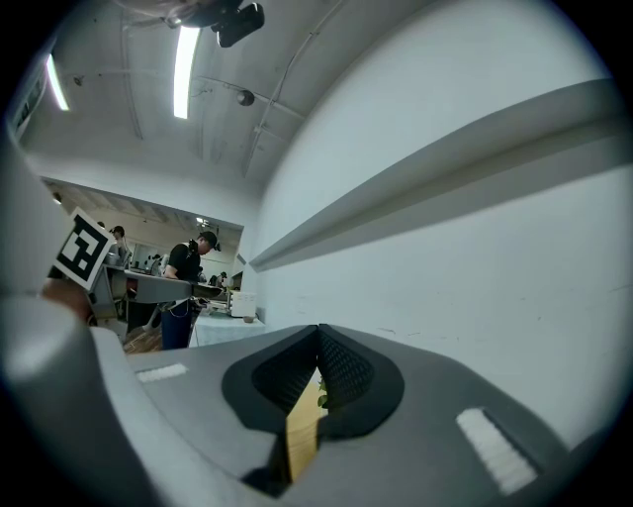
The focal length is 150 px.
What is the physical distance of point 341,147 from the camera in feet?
2.067

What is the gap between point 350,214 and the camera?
0.679 m

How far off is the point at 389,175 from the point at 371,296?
1.413ft

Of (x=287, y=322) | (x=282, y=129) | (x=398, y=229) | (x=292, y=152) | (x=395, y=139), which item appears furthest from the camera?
(x=282, y=129)

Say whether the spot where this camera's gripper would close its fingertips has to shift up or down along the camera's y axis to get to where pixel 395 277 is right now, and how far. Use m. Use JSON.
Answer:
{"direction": "down", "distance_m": 0.039}

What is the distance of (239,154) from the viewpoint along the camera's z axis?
2203mm

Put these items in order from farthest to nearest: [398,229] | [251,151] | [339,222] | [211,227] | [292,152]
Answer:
[211,227] → [251,151] → [292,152] → [339,222] → [398,229]

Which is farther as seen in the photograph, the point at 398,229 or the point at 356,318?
the point at 356,318

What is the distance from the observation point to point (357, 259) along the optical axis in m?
0.638

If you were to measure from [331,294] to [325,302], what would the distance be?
61 mm

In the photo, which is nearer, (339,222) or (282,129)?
(339,222)

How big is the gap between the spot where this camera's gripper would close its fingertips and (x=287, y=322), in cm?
111.7

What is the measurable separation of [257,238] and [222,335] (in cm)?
128.9

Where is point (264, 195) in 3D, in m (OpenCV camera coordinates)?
(-0.875, -0.900, 2.267)

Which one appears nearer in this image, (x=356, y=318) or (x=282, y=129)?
(x=356, y=318)

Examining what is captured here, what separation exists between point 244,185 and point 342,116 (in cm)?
239.2

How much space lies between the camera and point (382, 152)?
0.411 meters

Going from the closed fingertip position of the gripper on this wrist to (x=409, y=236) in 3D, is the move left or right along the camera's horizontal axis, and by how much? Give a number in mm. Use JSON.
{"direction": "right", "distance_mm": 315}

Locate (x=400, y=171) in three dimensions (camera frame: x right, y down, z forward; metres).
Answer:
(0.249, -0.241, 0.391)

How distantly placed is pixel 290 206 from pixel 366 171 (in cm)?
68.7

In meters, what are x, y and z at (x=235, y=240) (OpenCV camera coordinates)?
(-3.398, -0.443, 5.678)

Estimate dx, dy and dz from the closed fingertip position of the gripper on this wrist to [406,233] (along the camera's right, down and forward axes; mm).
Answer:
(308, -114, 362)

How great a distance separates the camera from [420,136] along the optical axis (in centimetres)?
29.9

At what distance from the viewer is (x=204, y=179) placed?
210.6 cm

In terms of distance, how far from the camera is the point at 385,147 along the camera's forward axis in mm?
404

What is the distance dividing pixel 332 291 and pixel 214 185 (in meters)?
2.760

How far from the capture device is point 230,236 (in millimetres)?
5408
